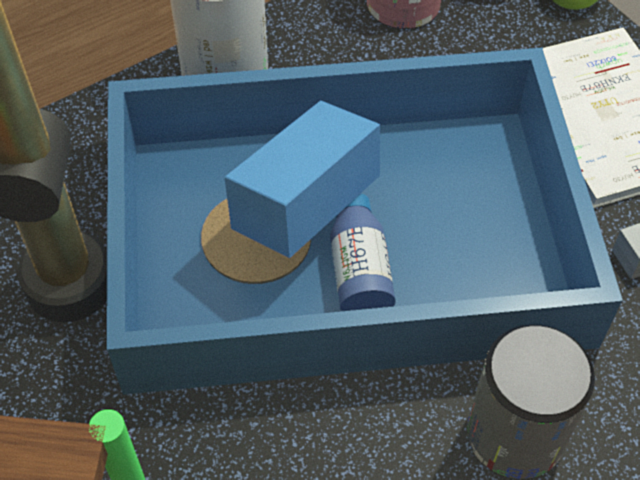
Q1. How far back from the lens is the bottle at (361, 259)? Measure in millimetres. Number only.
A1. 824

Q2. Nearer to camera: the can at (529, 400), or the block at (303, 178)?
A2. can

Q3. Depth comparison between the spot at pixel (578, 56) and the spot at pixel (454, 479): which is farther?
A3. spot at pixel (578, 56)

